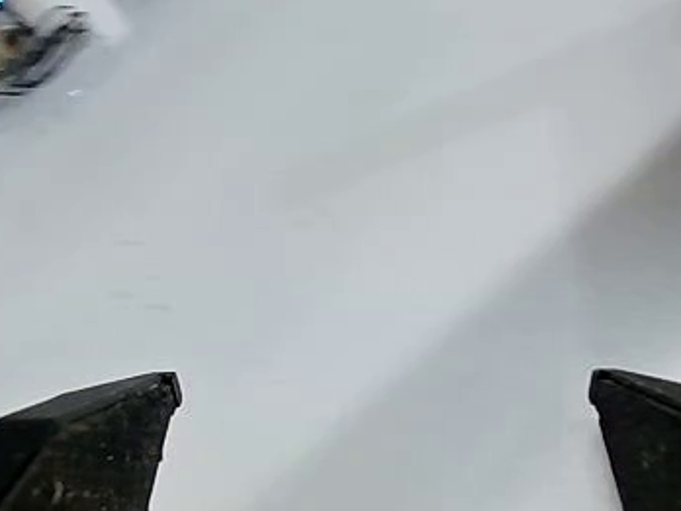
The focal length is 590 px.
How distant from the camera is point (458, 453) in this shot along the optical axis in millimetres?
107

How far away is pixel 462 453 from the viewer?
0.350 feet

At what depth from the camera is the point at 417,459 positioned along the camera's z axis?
11.1cm

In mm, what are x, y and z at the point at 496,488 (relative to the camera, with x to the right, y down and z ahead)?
(27, 41, 99)

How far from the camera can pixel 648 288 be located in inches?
4.38

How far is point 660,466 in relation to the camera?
7.1 cm

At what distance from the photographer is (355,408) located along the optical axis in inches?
5.03

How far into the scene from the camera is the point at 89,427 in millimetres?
74

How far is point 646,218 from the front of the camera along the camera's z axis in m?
0.122

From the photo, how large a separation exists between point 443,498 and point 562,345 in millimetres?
37

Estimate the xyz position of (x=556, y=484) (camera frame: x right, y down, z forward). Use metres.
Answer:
(0.036, 0.038, 0.094)

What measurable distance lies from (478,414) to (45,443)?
76mm

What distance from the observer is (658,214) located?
4.79 inches

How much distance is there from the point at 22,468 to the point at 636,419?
0.254 ft

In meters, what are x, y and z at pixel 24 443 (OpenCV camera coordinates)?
(-0.035, 0.021, 0.065)
